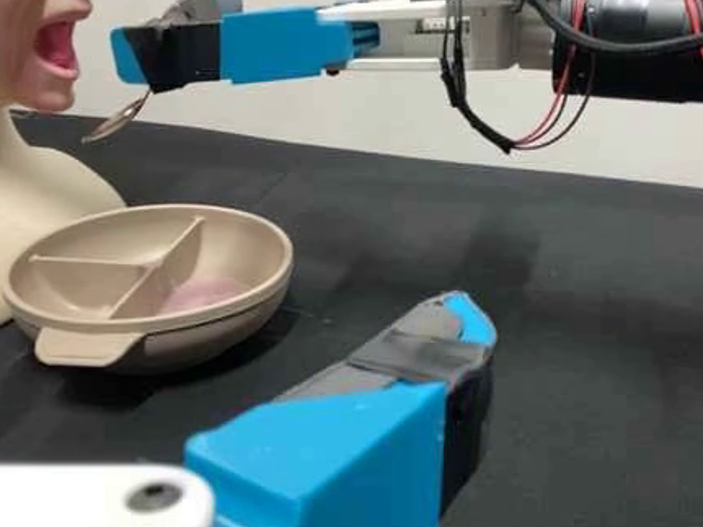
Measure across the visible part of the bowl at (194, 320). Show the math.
Actual size ≈ 16.7 cm
Edges: (5, 289), (286, 289)
Size in the image = 286 − 5 = 281 px
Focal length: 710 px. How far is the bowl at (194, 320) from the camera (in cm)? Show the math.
Depth = focal length × actual size / size in the image = 710 × 16.7 / 281 = 42.2 cm
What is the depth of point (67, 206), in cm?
56.0
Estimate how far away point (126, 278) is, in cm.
48.3
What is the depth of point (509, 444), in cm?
38.8
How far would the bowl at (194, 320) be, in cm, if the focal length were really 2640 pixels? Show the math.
Depth = focal length × actual size / size in the image = 2640 × 16.7 / 281 = 156.9 cm
